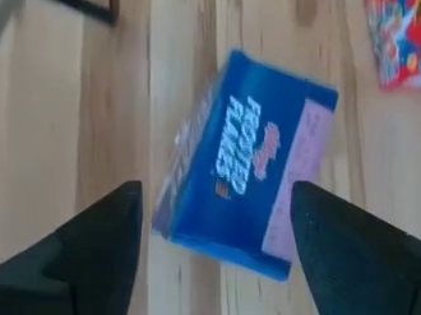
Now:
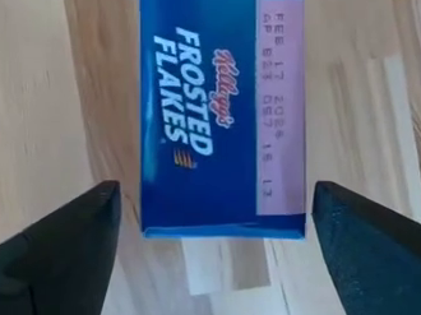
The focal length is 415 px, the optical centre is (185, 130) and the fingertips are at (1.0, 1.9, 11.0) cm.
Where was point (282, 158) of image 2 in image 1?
[289, 215]
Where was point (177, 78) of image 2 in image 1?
[237, 131]
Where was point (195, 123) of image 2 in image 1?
[239, 167]
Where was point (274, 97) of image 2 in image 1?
[296, 173]
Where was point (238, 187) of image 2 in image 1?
[253, 225]
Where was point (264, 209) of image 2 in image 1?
[267, 248]
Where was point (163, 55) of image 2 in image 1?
[232, 111]
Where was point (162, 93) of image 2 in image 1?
[223, 136]
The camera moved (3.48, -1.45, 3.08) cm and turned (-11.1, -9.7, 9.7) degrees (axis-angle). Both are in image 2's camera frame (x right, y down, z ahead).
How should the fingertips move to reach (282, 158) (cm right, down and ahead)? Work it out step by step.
Match in image 1: (289, 215)
Lens distortion: small
Corrected for the turn = (289, 215) rotated by (11.1, 9.7, -9.7) degrees = (372, 111)
Parallax in x = 372 - 282 = 90 px
Pixels from centre = 372 - 185 = 187 px
Depth = (focal length × move right - pixels from centre × move ahead) / parallax = (415 × 3.48 - 187 × 3.08) / 90 = (1444.2 - 575.96) / 90 = 868.24 / 90 = 9.6 cm
Right of the camera = (x - centre x) × depth / focal length = (282 - 185) × 9.6 / 415 = 2.2 cm
Down from the camera = (y - centre y) × depth / focal length = (158 - 130) × 9.6 / 415 = 0.6 cm
From the fingertips = (right, down, depth) - fingertips = (2.2, 0.6, 9.6) - (1.0, 1.9, 11.0) = (1.2, -1.3, -1.4) cm
Between the fingers? maybe
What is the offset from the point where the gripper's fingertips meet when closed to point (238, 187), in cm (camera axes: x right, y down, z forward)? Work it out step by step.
Match in image 1: (253, 225)
Lens distortion: small
Corrected for the turn = (253, 225) rotated by (11.1, 9.7, -9.7) degrees = (334, 127)
Parallax in x = 334 - 238 = 96 px
Pixels from centre = 334 - 185 = 149 px
Depth = (focal length × move right - pixels from centre × move ahead) / parallax = (415 × 3.48 - 149 × 3.08) / 96 = (1444.2 - 458.92) / 96 = 985.28 / 96 = 10.3 cm
Right of the camera = (x - centre x) × depth / focal length = (238 - 185) × 10.3 / 415 = 1.3 cm
Down from the camera = (y - centre y) × depth / focal length = (187 - 130) × 10.3 / 415 = 1.4 cm
From the fingertips = (right, down, depth) - fingertips = (1.3, 1.4, 10.3) - (1.0, 1.9, 11.0) = (0.3, -0.5, -0.7) cm
Between the fingers? yes
